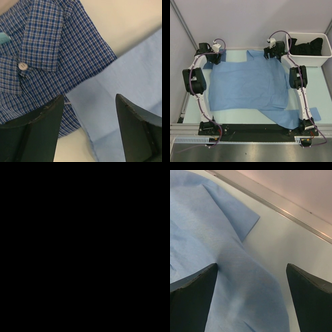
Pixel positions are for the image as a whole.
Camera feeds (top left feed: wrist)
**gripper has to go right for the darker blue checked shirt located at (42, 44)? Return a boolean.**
False

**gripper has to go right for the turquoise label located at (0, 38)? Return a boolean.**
False

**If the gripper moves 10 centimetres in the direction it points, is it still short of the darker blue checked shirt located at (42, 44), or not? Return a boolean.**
False

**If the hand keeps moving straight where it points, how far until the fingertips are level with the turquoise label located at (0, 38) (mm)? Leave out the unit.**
91

